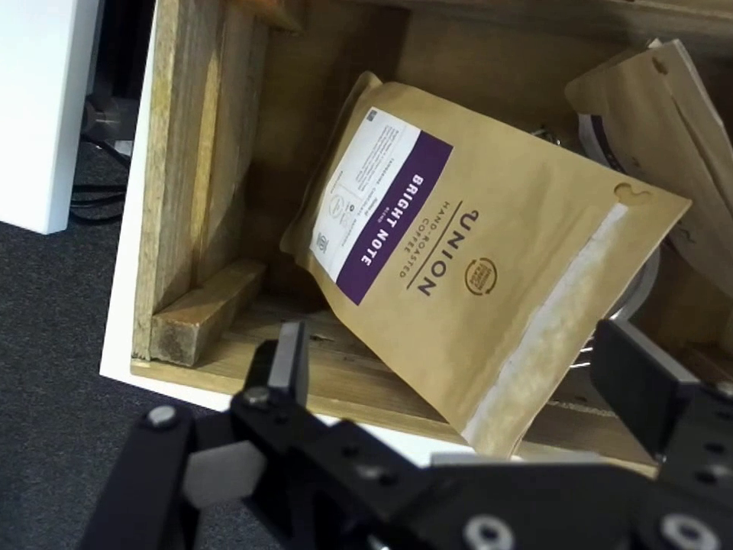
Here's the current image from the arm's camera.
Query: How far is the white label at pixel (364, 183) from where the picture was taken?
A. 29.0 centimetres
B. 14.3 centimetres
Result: A.
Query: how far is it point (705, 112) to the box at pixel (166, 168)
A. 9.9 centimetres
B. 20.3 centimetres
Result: B.
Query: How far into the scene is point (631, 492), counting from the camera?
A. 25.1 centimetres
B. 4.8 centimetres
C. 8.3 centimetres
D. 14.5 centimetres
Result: C.
